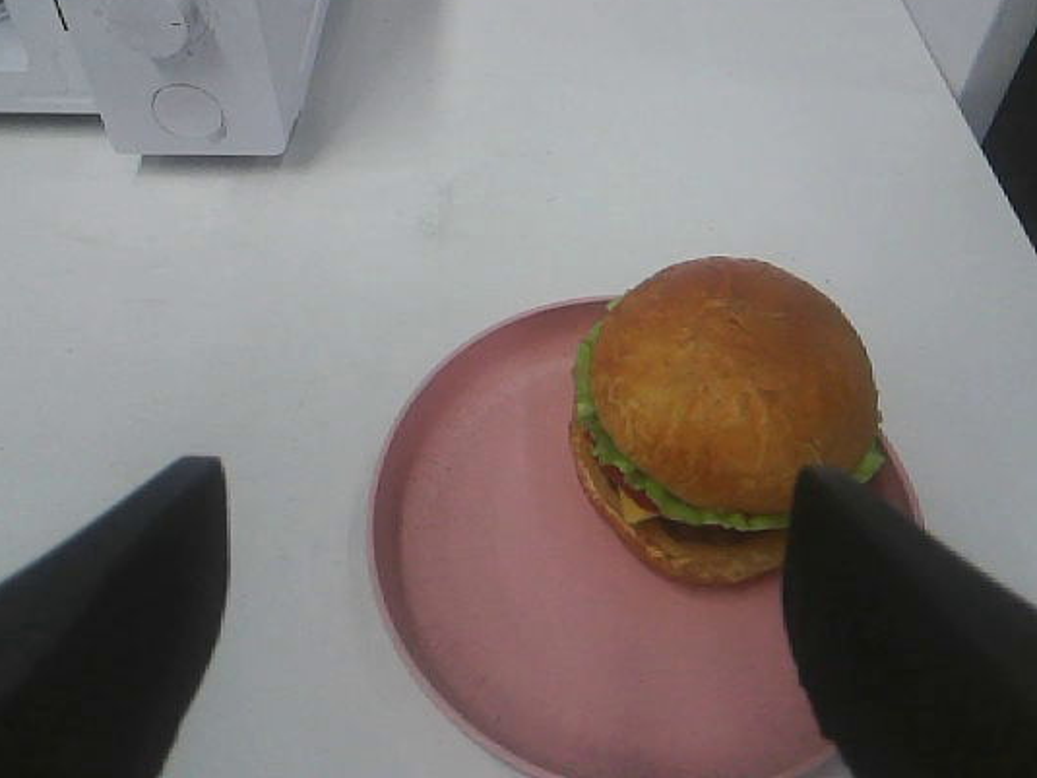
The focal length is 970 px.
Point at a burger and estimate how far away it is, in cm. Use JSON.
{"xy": [723, 379], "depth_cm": 32.0}
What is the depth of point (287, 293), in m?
0.474
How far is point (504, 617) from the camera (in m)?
0.356
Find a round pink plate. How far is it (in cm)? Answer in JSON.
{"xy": [586, 666], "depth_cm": 34.4}
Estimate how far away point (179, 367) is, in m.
0.444
